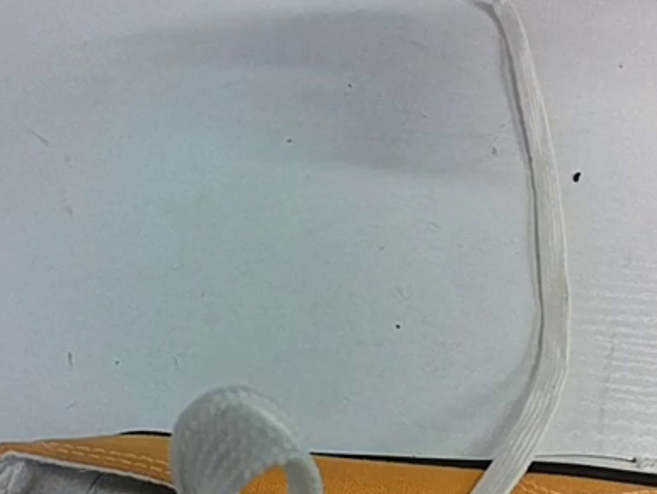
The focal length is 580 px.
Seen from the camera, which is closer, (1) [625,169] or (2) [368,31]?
(1) [625,169]

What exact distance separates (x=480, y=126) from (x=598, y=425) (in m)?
0.13

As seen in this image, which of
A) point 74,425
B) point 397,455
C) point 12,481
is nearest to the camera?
point 12,481

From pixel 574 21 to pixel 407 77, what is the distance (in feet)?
0.32

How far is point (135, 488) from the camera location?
0.543 ft

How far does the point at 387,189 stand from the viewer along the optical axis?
23.3cm

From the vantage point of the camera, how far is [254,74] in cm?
28.9

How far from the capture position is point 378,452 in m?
0.18

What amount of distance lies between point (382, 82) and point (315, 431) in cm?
16.3

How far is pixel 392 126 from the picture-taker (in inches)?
9.87

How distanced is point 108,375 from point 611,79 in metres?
0.26

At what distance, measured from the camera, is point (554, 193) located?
217 millimetres

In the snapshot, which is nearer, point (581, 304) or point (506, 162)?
point (581, 304)

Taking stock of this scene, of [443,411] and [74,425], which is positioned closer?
[443,411]

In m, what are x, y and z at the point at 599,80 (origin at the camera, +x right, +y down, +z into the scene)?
(0.127, -0.078, 0.244)

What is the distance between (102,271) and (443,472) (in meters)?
0.17

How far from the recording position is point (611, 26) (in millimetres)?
262

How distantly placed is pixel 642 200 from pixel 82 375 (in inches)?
9.28

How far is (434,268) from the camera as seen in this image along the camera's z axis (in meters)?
0.21

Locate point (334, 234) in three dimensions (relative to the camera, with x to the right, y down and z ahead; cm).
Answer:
(0.2, -0.5, 22.7)

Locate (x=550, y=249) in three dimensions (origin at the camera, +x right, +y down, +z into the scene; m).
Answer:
(0.083, 0.000, 0.205)

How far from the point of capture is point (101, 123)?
29.7 cm

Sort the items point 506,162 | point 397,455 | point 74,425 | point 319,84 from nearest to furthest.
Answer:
point 397,455 → point 74,425 → point 506,162 → point 319,84
